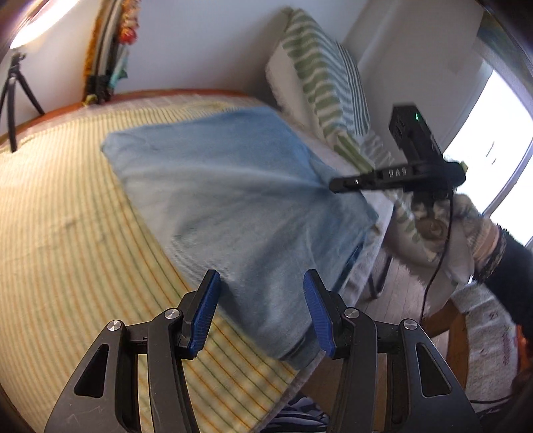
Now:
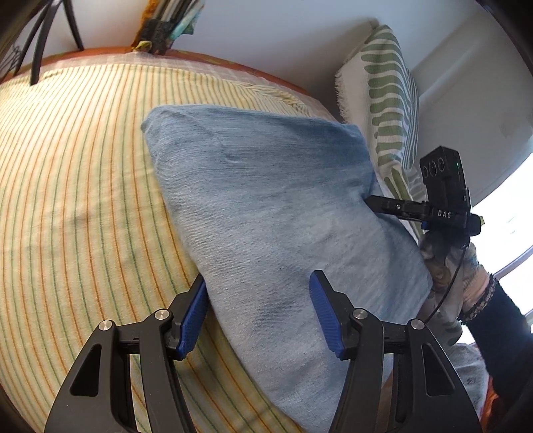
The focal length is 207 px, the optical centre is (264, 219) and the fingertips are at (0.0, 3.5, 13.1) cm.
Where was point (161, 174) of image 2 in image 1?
[125, 186]
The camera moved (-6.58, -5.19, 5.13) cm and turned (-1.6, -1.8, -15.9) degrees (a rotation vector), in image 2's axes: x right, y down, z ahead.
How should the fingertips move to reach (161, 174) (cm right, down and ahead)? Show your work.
Same point in image 1: (125, 186)
Lens distortion: too large to triangulate
Depth by eye ~ 11.6 cm
Right of the camera ~ -6.5 cm
Down from the camera ~ -2.8 cm
Offset = (right, down, depth) - fingertips = (-6.5, -2.8, 11.6) - (0.0, 3.5, 13.1) = (-6.5, -6.3, -1.5) cm
Would the fingertips close on that exact spot? no
